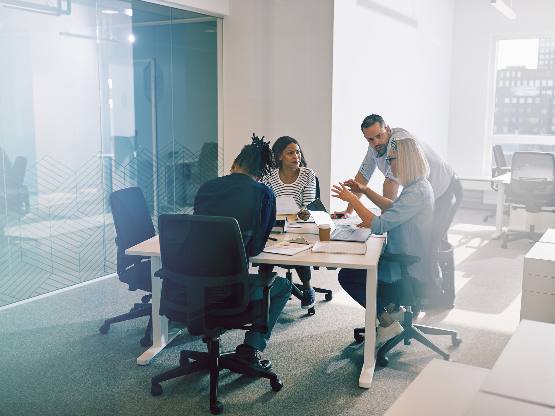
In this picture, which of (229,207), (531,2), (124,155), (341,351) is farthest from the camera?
(531,2)

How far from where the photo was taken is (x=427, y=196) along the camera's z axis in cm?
271

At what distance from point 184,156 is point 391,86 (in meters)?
2.87

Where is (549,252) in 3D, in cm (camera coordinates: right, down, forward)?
(174, 28, 319)

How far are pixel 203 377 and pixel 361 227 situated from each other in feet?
4.42

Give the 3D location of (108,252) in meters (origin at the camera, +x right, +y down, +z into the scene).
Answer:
(-1.52, 0.40, 4.54)

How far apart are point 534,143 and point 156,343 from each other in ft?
24.6

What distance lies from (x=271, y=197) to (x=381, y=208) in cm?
95

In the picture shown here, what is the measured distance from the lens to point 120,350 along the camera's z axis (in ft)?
10.1

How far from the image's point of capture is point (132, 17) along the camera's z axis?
450 cm

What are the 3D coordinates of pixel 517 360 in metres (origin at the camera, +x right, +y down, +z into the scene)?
(0.57, 0.36, 1.19)

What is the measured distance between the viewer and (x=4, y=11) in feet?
11.8

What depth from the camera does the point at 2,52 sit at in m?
3.60

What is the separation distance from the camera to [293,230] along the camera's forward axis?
3.25m

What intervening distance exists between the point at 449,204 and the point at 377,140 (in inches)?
41.8

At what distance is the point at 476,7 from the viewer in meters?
8.40

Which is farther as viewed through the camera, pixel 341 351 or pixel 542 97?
pixel 542 97

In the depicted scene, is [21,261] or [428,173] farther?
[21,261]

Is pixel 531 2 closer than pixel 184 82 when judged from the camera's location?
No

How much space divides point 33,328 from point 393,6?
5.32 meters

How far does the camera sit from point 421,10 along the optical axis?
7.04m

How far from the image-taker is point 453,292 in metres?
3.80

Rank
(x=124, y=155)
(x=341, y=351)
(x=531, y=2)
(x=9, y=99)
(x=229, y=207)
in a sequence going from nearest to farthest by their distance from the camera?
(x=229, y=207) → (x=341, y=351) → (x=9, y=99) → (x=124, y=155) → (x=531, y=2)
